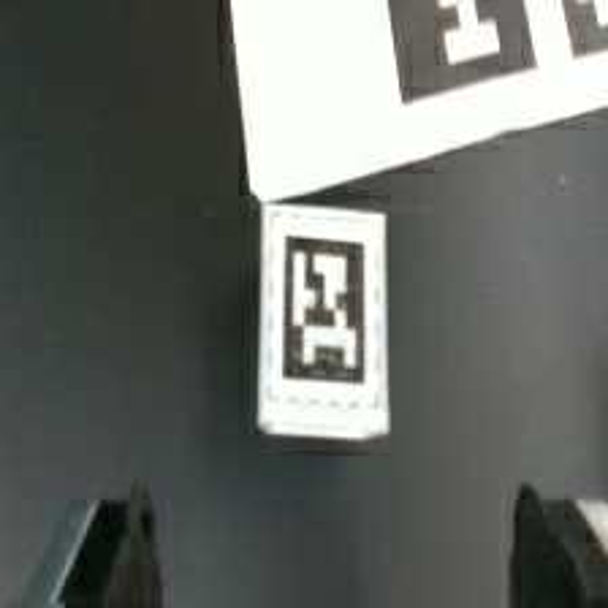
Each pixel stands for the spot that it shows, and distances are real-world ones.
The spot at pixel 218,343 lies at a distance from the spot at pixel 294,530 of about 0.039 m.
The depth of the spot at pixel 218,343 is 0.130 m.
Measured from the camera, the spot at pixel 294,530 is 0.125 m away.
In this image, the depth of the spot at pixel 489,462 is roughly 0.131 m.
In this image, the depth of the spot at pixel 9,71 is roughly 0.136 m.
